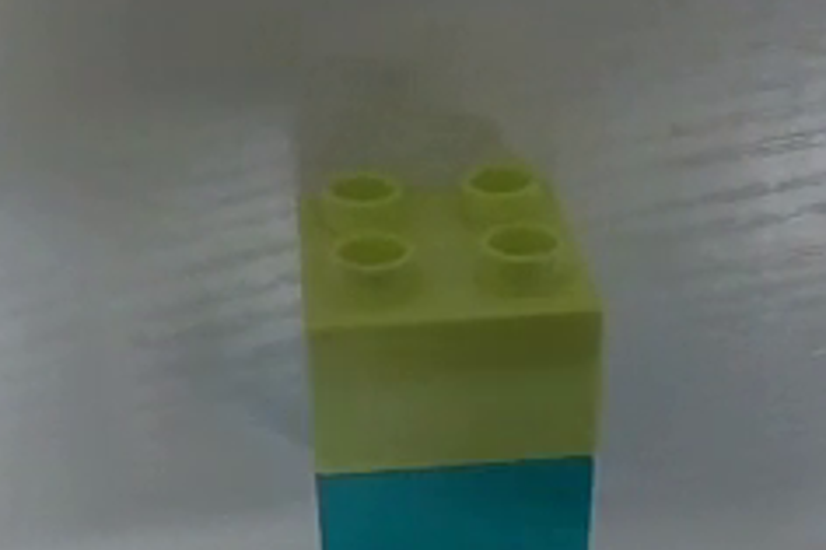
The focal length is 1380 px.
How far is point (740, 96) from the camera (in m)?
0.164
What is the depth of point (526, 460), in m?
0.154
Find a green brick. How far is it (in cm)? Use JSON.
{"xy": [449, 292], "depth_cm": 14.6}
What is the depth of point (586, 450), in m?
0.154
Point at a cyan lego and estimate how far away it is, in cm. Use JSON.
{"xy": [463, 527], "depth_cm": 15.8}
